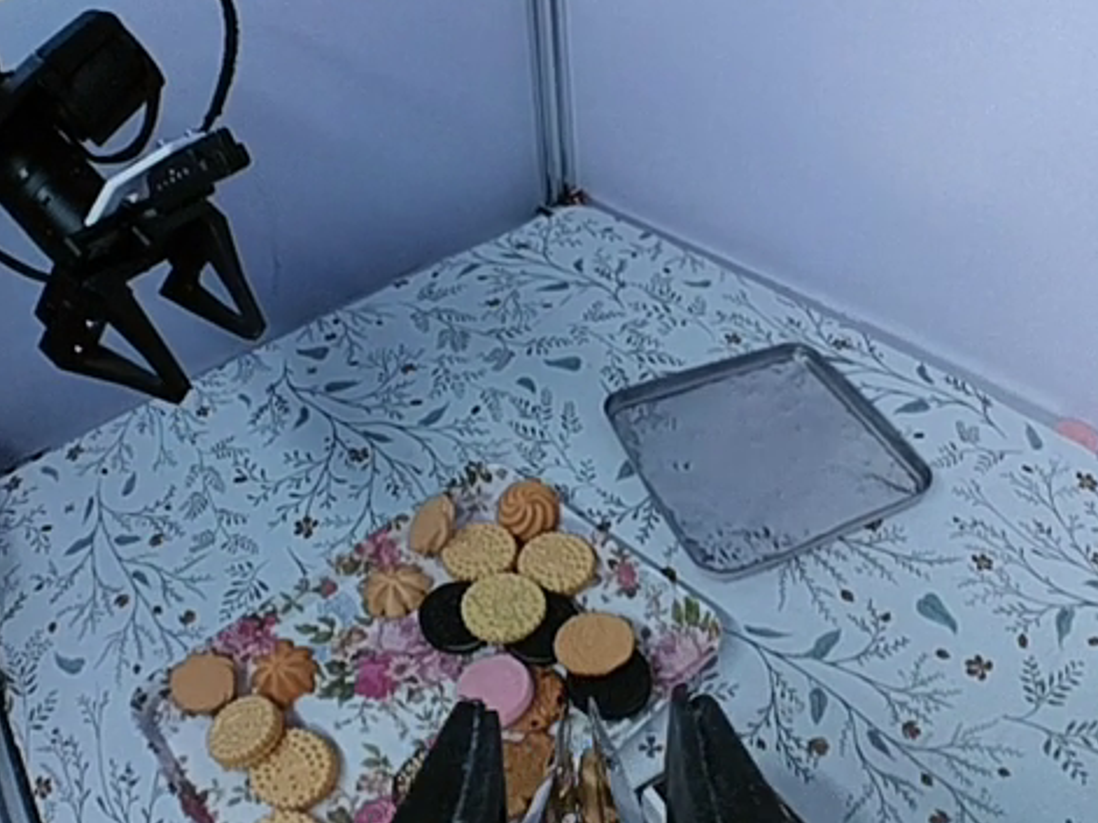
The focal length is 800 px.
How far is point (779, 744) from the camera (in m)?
0.367
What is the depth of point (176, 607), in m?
0.452
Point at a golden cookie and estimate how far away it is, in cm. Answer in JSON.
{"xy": [504, 607], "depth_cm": 42.4}
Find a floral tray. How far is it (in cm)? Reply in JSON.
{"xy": [383, 695], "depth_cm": 39.9}
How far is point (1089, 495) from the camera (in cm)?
47.9
